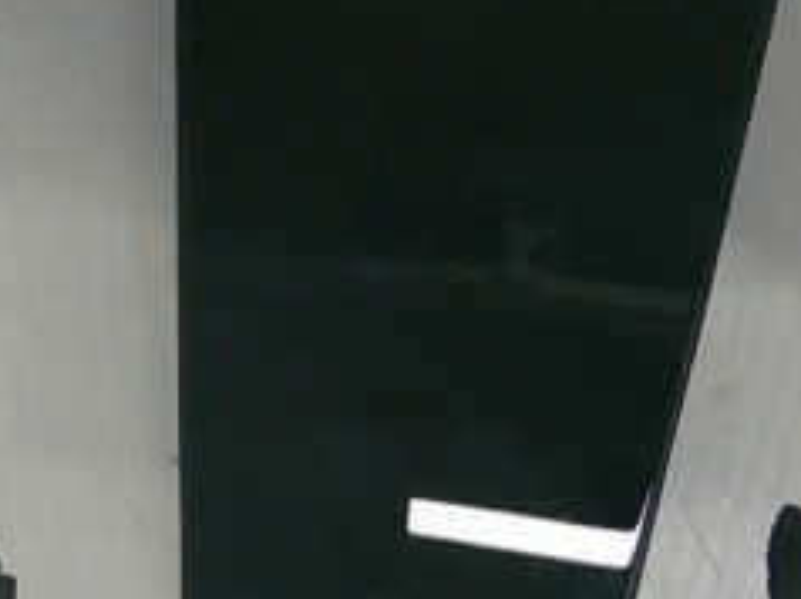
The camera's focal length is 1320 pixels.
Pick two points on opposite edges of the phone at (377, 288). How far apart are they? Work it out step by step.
Physical span ≈ 7.1 cm
Edges: (180, 262), (697, 331)
Span in the image = √((697 - 180)² + (331 - 262)²) = 522 px
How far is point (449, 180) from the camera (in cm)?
16.9
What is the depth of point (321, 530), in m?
0.202
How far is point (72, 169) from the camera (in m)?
0.184
